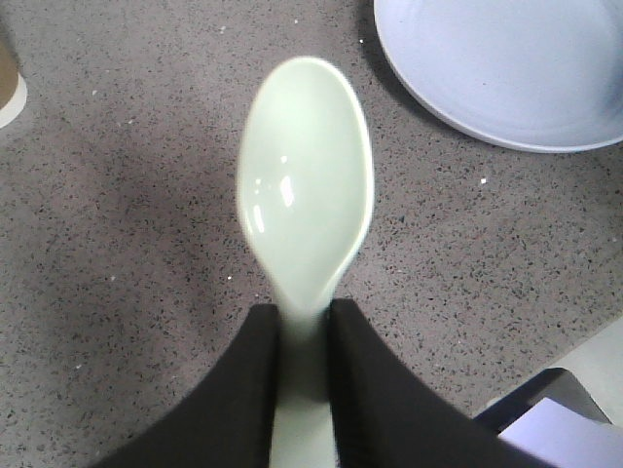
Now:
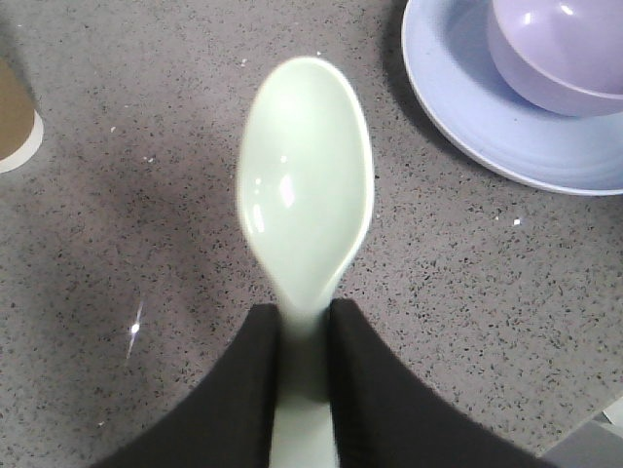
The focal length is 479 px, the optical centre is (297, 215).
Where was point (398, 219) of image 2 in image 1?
hidden
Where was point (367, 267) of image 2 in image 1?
hidden
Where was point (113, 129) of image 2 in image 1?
[94, 92]
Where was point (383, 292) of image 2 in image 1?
hidden
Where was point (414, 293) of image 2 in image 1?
[382, 247]
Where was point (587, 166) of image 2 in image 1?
[552, 127]
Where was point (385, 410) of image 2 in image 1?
on the gripper
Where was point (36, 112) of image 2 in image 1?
[20, 75]
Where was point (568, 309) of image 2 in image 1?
[530, 262]
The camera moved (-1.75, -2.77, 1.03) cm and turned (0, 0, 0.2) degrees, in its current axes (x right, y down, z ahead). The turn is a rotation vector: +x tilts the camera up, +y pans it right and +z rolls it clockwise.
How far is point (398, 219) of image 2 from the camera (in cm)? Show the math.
Match in image 1: hidden, so can't triangulate
Depth ≈ 31.4 cm
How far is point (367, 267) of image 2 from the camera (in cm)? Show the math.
Match in image 1: hidden, so can't triangulate
Depth ≈ 30.2 cm
